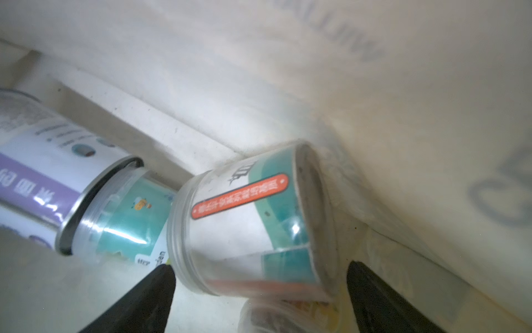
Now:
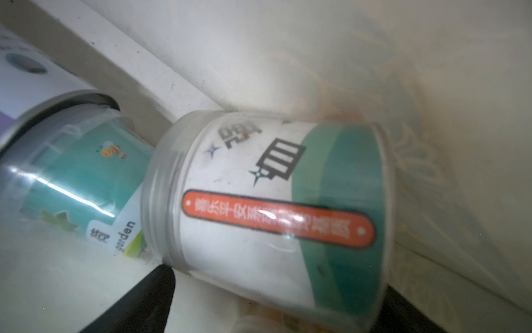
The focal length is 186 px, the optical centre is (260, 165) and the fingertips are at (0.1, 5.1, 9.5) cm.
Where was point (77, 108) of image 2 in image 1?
[119, 173]
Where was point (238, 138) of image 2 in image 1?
[223, 171]
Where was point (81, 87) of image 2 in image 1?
[119, 157]
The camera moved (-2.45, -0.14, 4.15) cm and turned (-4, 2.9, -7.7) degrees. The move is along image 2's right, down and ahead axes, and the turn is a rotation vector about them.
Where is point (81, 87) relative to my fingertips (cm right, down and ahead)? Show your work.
Same point in image 1: (119, 157)
Lens distortion: small, but non-square pixels can throw off triangulation
Estimated depth ≈ 8.4 cm
Right of the camera ≈ -8.1 cm
Down from the camera ≈ -3.3 cm
From the fingertips = (right, down, depth) - fingertips = (-8.1, -3.3, 8.4) - (0.1, 5.1, 9.5) = (-8.2, -8.4, -1.1) cm
Between the fingers? no
